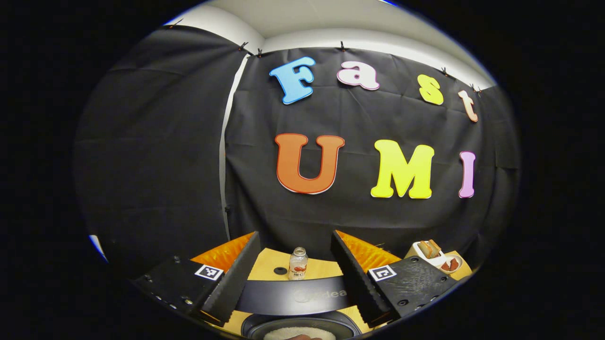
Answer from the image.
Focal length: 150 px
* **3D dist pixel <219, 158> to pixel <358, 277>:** 82.3 centimetres
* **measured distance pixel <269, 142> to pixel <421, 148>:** 72.5 centimetres
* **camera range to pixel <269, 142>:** 68.3 centimetres
